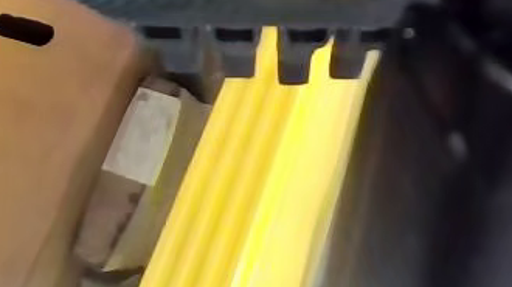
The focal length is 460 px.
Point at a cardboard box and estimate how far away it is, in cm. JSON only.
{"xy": [151, 151], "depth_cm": 44.5}
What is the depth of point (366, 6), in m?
0.069
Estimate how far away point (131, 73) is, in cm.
47.8
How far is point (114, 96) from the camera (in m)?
0.469
